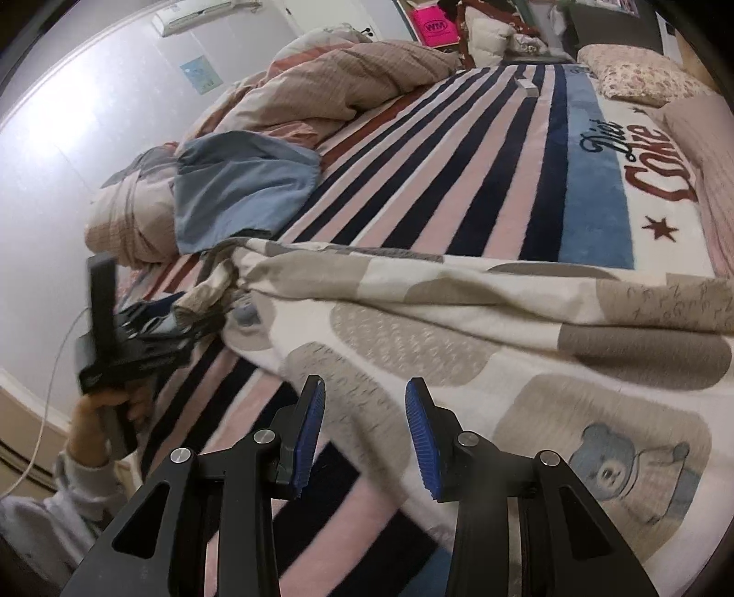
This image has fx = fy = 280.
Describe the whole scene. A bed with several layers of bedding fills most of the view, with bunched-up covers along one side and pillows at the far right. A black gripper is in the foreground, and on the left a person's hand holds another black device near the bedding. A white wall with an air conditioner is in the background.
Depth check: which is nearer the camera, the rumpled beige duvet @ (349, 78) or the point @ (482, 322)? Closer: the point @ (482, 322)
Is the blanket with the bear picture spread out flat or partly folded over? It is partly folded over, with its far edge bunched into folds.
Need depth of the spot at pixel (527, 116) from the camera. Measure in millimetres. It's 323 mm away.
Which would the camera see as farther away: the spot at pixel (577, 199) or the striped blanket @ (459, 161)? The striped blanket @ (459, 161).
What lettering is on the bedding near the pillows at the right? The words "Diet Coke"
